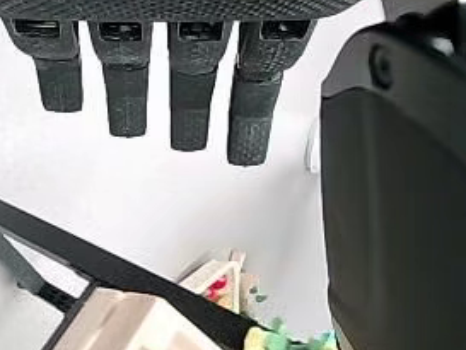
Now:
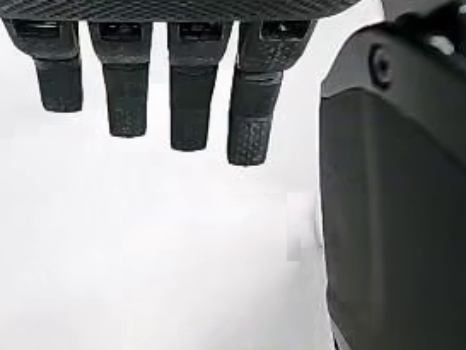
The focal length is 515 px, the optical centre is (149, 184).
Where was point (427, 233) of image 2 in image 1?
on the gripper
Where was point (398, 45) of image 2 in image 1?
on the gripper
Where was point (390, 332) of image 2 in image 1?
on the gripper
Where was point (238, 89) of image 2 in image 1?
on the gripper
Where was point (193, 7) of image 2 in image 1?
on the gripper
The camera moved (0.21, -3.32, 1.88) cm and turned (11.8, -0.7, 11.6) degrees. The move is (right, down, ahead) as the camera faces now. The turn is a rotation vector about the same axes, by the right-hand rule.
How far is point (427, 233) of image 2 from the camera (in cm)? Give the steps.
In image 1: it moves with the camera, so can't triangulate
Estimated depth: about 6.2 cm
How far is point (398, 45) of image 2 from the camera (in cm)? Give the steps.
In image 1: it moves with the camera, so can't triangulate
Estimated depth: about 6.0 cm
